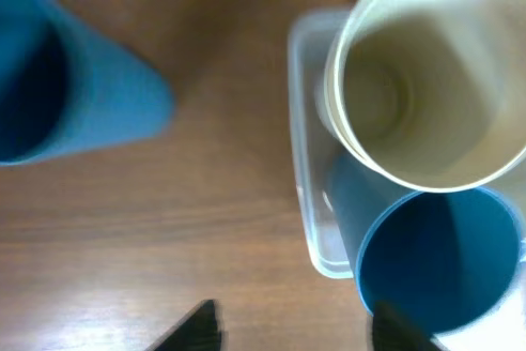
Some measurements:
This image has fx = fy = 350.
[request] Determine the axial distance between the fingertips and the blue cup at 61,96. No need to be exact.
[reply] It's 8 inches.
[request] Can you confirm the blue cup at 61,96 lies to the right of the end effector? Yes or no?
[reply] No.
